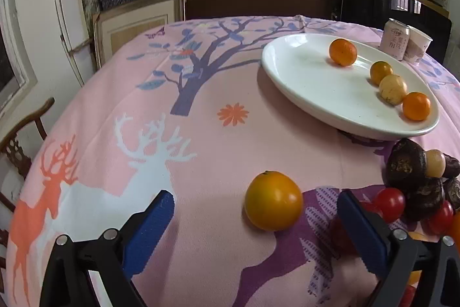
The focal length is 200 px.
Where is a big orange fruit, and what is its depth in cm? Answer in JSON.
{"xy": [273, 201], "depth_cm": 11.0}
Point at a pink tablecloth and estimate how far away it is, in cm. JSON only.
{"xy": [206, 150], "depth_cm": 17.6}
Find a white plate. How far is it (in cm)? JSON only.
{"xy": [309, 85], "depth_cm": 23.8}
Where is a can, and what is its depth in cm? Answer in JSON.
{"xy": [395, 39], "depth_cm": 32.2}
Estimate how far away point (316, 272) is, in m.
0.105
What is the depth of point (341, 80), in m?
0.254
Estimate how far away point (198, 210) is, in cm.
13.7
